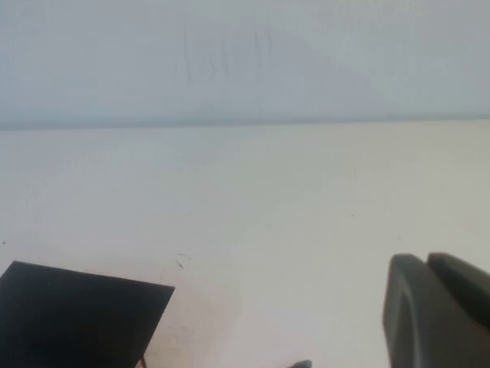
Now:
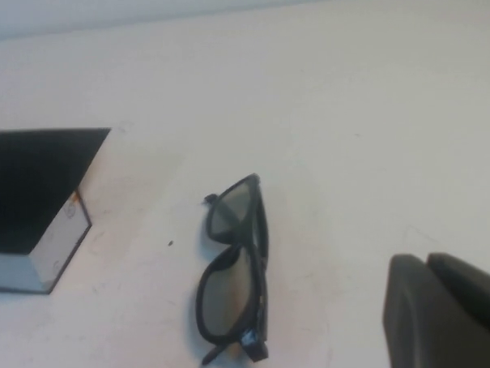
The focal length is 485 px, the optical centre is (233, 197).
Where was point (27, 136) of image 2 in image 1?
[99, 283]
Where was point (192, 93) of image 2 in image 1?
[248, 228]
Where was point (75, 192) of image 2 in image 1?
[140, 360]
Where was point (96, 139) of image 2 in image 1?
[162, 298]
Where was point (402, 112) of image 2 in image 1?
hidden
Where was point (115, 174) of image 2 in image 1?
[172, 321]
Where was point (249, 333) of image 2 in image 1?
out of view
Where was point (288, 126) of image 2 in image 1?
[340, 289]
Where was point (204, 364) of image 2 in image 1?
out of view
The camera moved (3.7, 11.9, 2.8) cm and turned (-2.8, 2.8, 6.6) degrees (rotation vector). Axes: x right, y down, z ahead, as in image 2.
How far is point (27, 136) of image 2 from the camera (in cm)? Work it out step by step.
In image 1: (99, 283)
Lens distortion: small
Corrected for the turn = (99, 283) rotated by (2.8, -2.8, -6.6) degrees = (84, 276)
Shift in y = 276 - 136 = 140 px
Pixels from centre = 276 - 197 = 79 px
Depth = (focal length * move down - pixels from centre * move ahead) / shift = (485 * 11.9 - 79 * 2.8) / 140 = (5771.5 - 221.2) / 140 = 5550.3 / 140 = 39.6 cm
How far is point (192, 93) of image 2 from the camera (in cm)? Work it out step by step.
In image 1: (248, 228)
Lens distortion: small
Corrected for the turn = (248, 228) rotated by (2.8, -2.8, -6.6) degrees = (226, 204)
Shift in y = 204 - 93 = 111 px
Pixels from centre = 204 - 197 = 7 px
Depth = (focal length * move down - pixels from centre * move ahead) / shift = (485 * 11.9 - 7 * 2.8) / 111 = (5771.5 - 19.6) / 111 = 5751.9 / 111 = 51.8 cm
